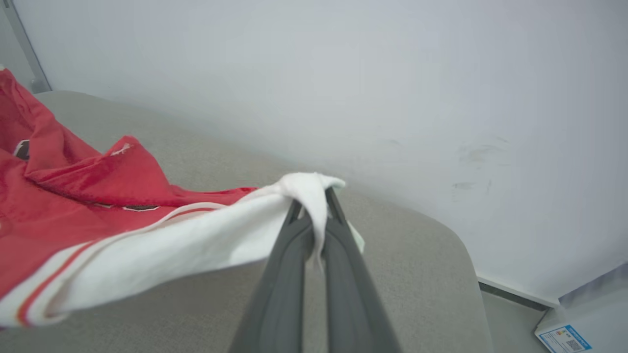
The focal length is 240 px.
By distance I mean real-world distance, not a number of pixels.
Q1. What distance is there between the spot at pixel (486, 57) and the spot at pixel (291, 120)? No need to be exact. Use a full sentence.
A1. The straight-line distance between the spot at pixel (486, 57) and the spot at pixel (291, 120) is 45 cm.

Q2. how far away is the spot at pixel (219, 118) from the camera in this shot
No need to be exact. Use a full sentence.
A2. In camera coordinates, the spot at pixel (219, 118) has a depth of 71 cm.

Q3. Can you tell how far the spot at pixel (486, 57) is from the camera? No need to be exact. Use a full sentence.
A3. From the lens, the spot at pixel (486, 57) is about 45 cm away.

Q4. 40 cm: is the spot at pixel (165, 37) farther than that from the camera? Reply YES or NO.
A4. YES

